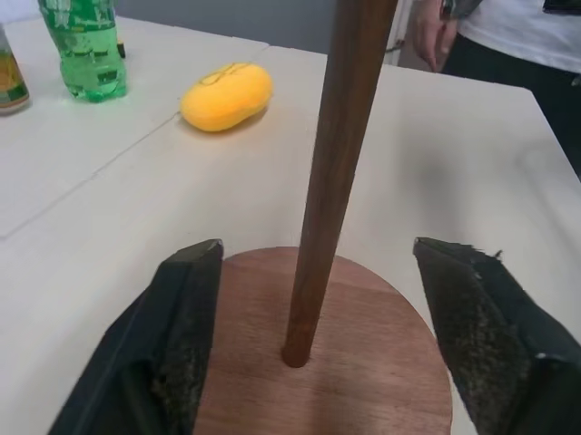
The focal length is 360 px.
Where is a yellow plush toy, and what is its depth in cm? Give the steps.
Pixel: (234, 92)
Opposite edges: (213, 73), (240, 121)
Size in the image = √((240 − 213)² + (121 − 73)²) = 55 px
True size ≈ 5.1 cm
Depth = focal length × true size ÷ size in the image = 360 × 5.1 ÷ 55 = 33.4 cm
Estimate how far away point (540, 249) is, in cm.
25.4
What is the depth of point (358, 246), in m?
0.24
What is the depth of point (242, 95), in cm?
33.3
